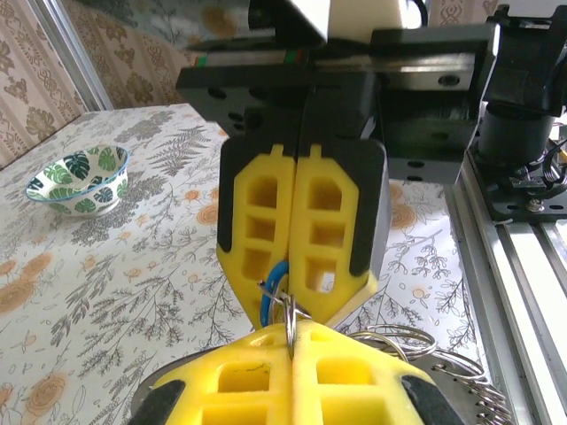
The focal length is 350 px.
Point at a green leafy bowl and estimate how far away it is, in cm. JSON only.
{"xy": [101, 186], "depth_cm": 39.1}
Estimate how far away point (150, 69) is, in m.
0.736
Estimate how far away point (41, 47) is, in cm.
68.3
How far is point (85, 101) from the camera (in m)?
0.783
